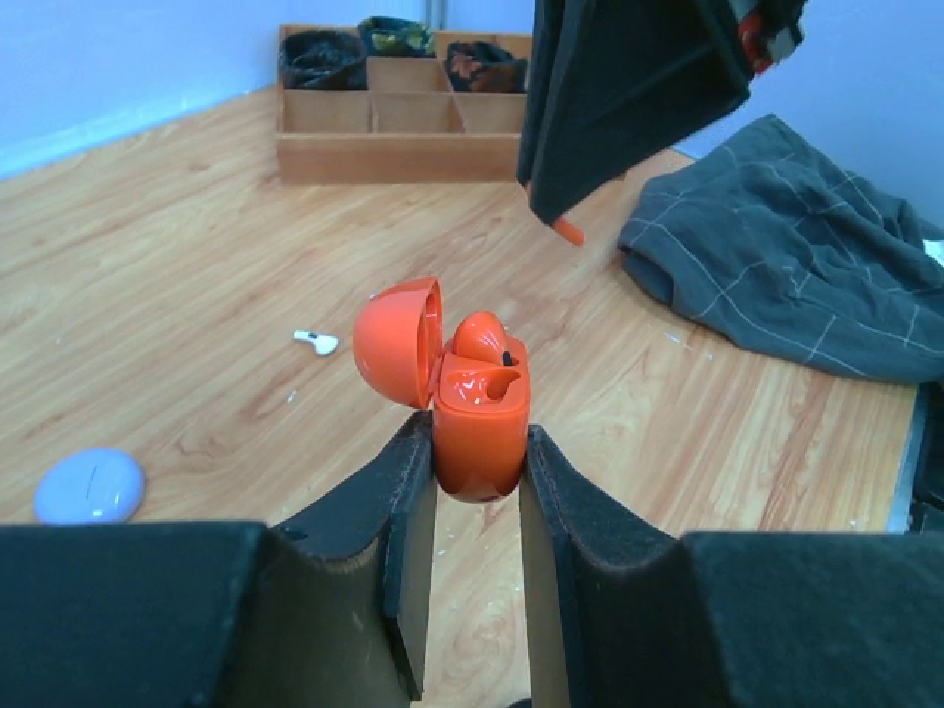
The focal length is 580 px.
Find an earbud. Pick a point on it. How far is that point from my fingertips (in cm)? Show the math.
Where the fingertips would meet: at (478, 431), depth ≈ 14.9 cm
Earbud: at (480, 339), depth ≈ 13.5 cm
Forward = object depth − fingertip depth = 13.5 − 14.9 = -1.4 cm
Right of the fingertips ≈ 0.1 cm
Down from the fingertips ≈ -2.3 cm
Distance = √(forward² + right² + down²) = √((-1.4)² + 0.1² + (-2.3)²) = 2.7 cm
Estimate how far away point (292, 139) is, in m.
0.497
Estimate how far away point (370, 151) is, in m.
0.522
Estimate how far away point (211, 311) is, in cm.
41.6
